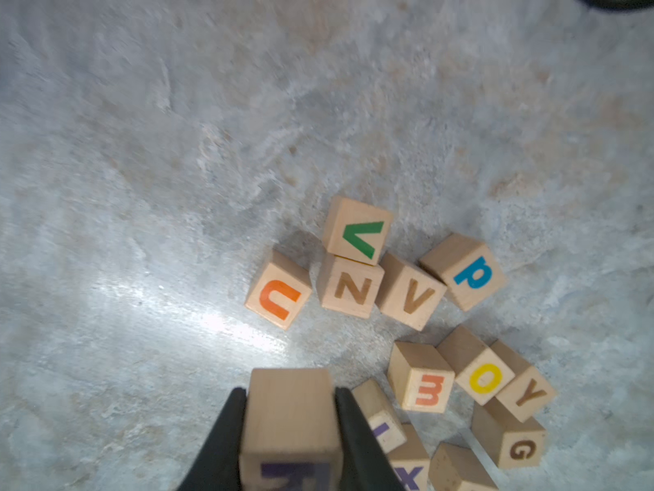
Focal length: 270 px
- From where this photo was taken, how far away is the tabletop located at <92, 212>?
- Approx. 157mm
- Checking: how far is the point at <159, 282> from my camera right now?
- Approx. 173mm
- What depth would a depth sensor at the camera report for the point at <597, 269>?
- Approx. 216mm
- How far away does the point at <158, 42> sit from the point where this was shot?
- Approx. 144mm
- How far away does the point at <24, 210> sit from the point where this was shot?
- Approx. 151mm
